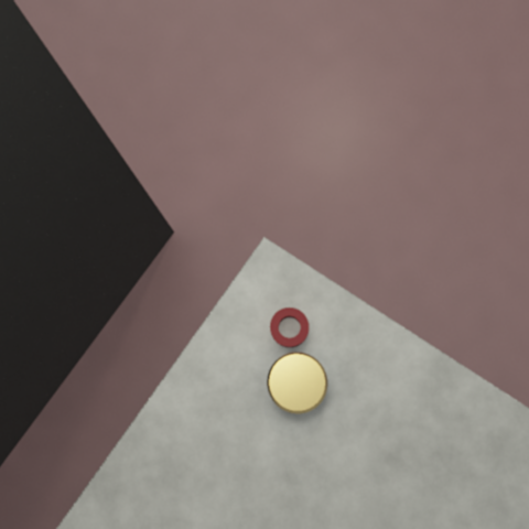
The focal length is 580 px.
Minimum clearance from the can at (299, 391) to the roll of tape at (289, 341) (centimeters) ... 0.9
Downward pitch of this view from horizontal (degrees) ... 76
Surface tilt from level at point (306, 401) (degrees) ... 1
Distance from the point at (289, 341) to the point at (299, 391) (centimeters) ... 7.5
